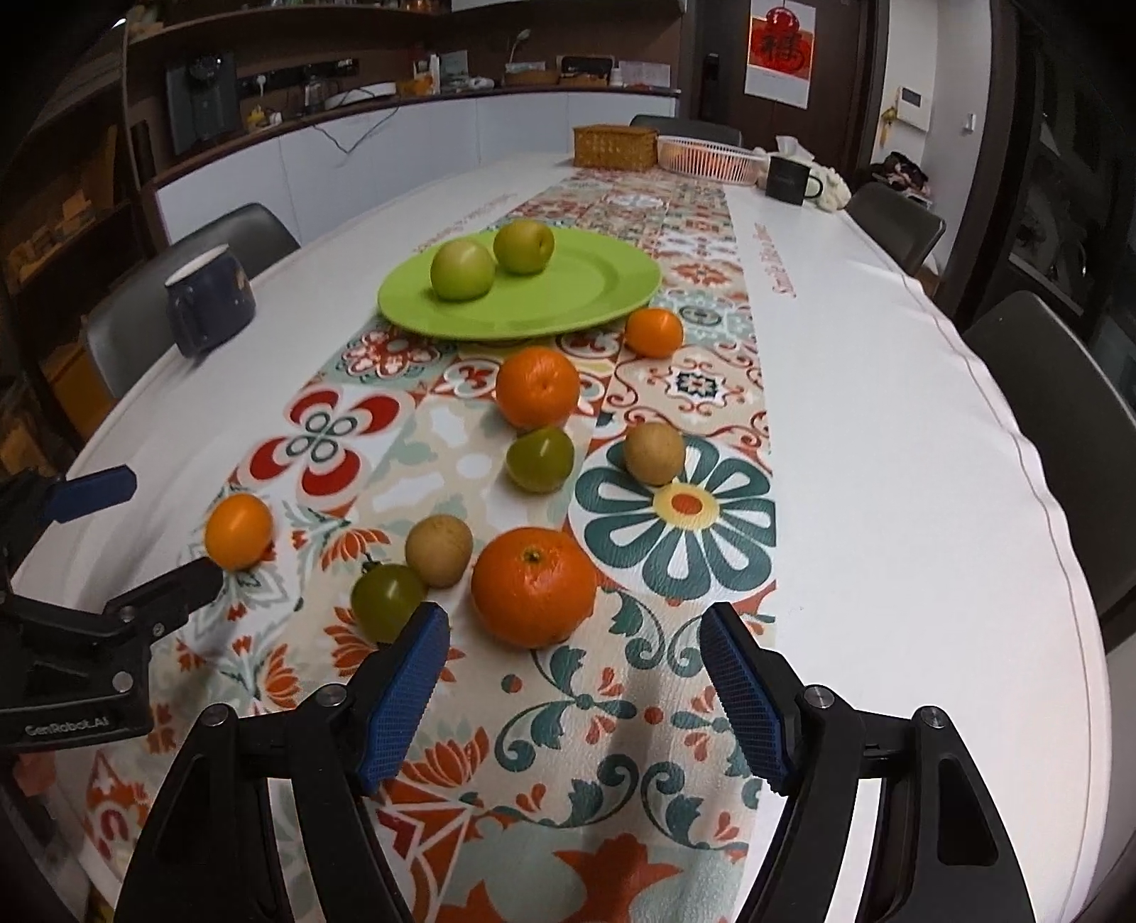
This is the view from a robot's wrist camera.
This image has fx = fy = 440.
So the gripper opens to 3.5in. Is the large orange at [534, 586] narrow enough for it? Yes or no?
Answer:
yes
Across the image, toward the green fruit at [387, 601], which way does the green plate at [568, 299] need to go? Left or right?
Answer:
left
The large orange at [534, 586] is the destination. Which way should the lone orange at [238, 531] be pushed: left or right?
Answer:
right
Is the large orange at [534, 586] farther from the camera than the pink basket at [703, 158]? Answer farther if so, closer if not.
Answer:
closer
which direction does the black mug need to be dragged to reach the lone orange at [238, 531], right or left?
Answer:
left
